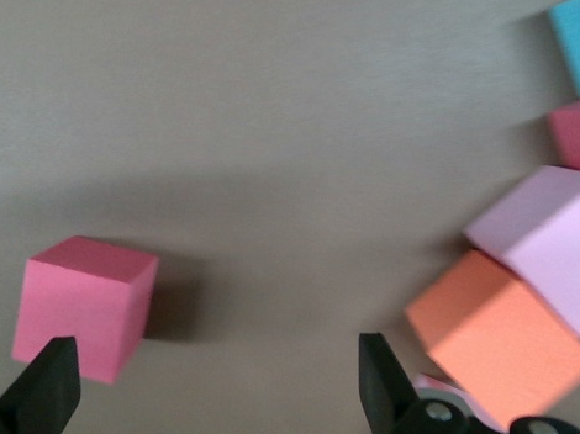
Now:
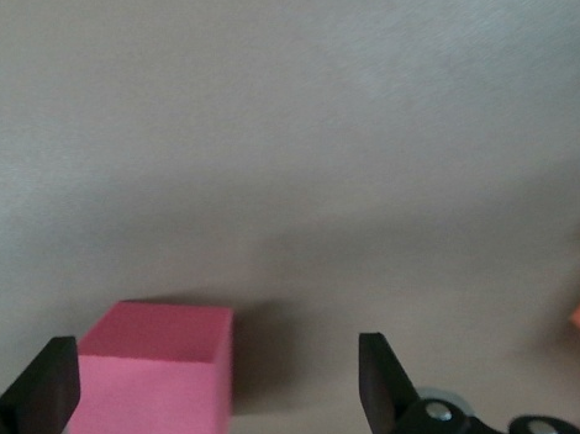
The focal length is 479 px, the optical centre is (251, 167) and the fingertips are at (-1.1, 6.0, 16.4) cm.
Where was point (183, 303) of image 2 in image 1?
[123, 246]
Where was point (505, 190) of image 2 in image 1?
[374, 206]
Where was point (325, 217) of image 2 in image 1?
[241, 202]
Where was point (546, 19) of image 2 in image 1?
[427, 86]
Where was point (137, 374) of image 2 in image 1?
[75, 282]
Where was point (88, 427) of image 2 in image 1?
[34, 314]
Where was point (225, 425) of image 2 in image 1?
[136, 341]
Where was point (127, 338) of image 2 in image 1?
[74, 258]
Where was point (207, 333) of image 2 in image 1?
[133, 265]
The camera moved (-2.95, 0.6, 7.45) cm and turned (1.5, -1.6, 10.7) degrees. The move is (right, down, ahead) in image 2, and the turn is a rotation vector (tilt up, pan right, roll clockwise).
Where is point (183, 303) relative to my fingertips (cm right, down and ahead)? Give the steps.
In image 1: (123, 246)
Lens distortion: small
Corrected for the turn = (123, 246) rotated by (-1.5, 1.6, -10.7) degrees = (154, 279)
Disparity in x = 154 − 183 = -29 px
Pixels from centre = 154 − 251 = -97 px
Depth = (focal length × move right − pixels from centre × move ahead) ÷ disparity = (479 × (-2.95) − (-97) × 7.45) ÷ (-29) = (-1413.05 − (-722.65)) ÷ (-29) = -690.4 ÷ (-29) = 23.8 cm
Right of the camera = (x − centre x) × depth ÷ focal length = (183 − 251) × 23.8 ÷ 479 = -3.4 cm
Down from the camera = (y − centre y) × depth ÷ focal length = (303 − 167) × 23.8 ÷ 479 = 6.8 cm
From the fingertips = (right, down, depth) − fingertips = (-3.4, 6.8, 23.8) − (-1.1, 6.0, 16.4) = (-2.3, 0.8, 7.4) cm
Between the fingers? no
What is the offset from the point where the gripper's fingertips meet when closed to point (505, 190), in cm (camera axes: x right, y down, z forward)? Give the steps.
In image 1: (374, 206)
Lens distortion: small
Corrected for the turn = (374, 206) rotated by (-1.5, 1.6, -10.7) degrees = (395, 194)
Disparity in x = 395 − 505 = -110 px
Pixels from centre = 395 − 251 = 144 px
Depth = (focal length × move right − pixels from centre × move ahead) ÷ disparity = (479 × (-2.95) − 144 × 7.45) ÷ (-110) = (-1413.05 − 1072.8) ÷ (-110) = -2485.85 ÷ (-110) = 22.6 cm
Right of the camera = (x − centre x) × depth ÷ focal length = (505 − 251) × 22.6 ÷ 479 = 12.0 cm
Down from the camera = (y − centre y) × depth ÷ focal length = (190 − 167) × 22.6 ÷ 479 = 1.1 cm
From the fingertips = (right, down, depth) − fingertips = (12.0, 1.1, 22.6) − (-1.1, 6.0, 16.4) = (13.1, -4.9, 6.2) cm
Between the fingers? no
